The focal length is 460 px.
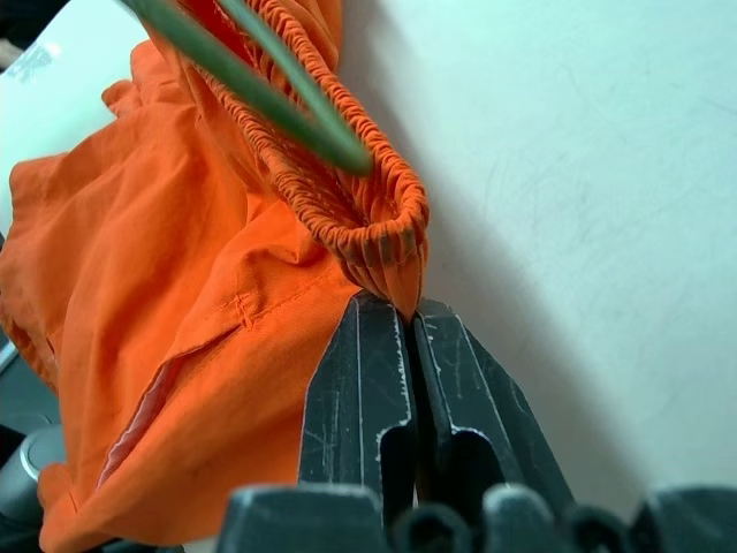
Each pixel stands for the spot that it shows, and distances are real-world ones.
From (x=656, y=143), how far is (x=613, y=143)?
0.013 meters

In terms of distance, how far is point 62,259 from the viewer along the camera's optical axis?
0.230 m

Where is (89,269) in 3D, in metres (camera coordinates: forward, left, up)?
(0.209, 0.126, 0.003)

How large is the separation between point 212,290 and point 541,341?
0.104 m

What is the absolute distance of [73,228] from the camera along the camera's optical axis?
0.767 feet

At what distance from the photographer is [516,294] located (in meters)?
0.148

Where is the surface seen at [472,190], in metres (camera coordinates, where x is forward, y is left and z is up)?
(0.175, -0.042, 0.032)

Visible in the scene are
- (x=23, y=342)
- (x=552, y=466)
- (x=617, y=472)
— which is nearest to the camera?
(x=552, y=466)

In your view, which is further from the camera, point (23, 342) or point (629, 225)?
point (23, 342)

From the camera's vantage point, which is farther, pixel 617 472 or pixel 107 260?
pixel 107 260

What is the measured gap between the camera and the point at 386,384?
6.2 cm

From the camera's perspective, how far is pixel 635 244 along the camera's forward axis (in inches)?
5.54

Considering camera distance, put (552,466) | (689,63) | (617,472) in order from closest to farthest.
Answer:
(552,466) < (617,472) < (689,63)

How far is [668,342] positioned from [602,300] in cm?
2.0

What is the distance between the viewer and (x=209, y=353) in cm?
13.7

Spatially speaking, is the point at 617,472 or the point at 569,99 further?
the point at 569,99

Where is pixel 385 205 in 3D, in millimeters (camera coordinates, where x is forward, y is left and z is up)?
(81, -4, 12)

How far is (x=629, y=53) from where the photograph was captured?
177 mm

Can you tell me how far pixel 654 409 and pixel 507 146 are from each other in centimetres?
10.6

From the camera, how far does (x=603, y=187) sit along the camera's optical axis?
0.154 meters

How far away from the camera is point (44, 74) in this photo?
46.1 centimetres

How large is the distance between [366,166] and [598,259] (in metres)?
0.097

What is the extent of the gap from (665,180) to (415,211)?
0.392 ft
